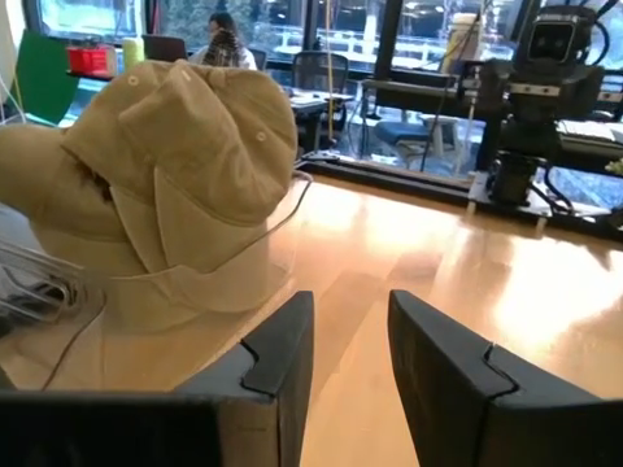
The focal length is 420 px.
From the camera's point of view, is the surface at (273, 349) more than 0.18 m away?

no

